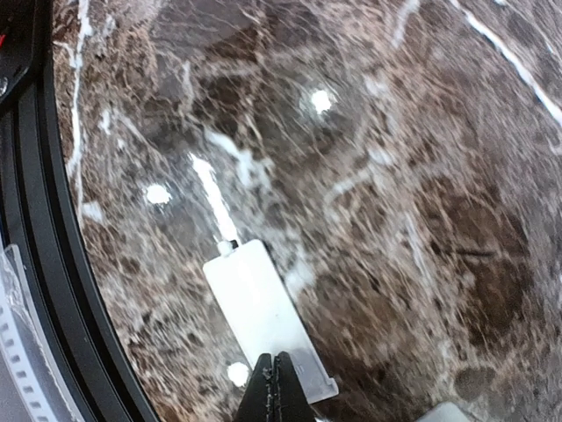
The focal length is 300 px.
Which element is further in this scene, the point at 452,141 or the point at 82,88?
the point at 82,88

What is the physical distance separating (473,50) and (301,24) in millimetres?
69

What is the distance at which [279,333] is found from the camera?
0.323ft

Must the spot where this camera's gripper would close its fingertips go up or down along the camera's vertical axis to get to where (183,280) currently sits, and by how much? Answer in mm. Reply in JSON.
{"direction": "up", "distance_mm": 26}

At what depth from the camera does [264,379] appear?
0.075 metres

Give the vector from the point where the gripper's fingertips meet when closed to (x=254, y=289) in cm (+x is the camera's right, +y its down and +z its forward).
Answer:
(-0.7, -2.5, 0.7)

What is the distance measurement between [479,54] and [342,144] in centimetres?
6.9

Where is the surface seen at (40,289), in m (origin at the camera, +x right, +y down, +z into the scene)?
(-0.127, 0.043, 0.127)

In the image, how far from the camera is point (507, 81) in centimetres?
8.4

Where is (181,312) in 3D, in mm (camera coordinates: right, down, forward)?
(-35, 38, 107)

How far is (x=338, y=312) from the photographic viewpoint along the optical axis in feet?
0.310

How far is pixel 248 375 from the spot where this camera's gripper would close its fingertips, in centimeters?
1.4

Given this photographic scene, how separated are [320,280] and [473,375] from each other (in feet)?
0.231

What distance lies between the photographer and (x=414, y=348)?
88 mm

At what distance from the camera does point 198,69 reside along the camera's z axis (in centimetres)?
11.0

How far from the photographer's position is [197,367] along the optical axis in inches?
4.11

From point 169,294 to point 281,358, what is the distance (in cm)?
5.0

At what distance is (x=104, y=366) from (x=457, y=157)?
17.2cm

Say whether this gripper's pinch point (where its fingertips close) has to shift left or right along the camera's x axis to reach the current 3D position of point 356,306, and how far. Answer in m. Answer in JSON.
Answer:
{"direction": "right", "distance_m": 0.027}

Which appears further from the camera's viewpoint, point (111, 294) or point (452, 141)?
point (111, 294)

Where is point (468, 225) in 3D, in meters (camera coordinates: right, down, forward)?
(0.066, 0.005, 0.086)

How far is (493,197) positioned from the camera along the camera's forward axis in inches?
3.33

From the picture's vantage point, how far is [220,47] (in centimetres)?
10.9

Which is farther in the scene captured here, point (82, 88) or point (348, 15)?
point (82, 88)

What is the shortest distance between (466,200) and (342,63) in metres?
0.065
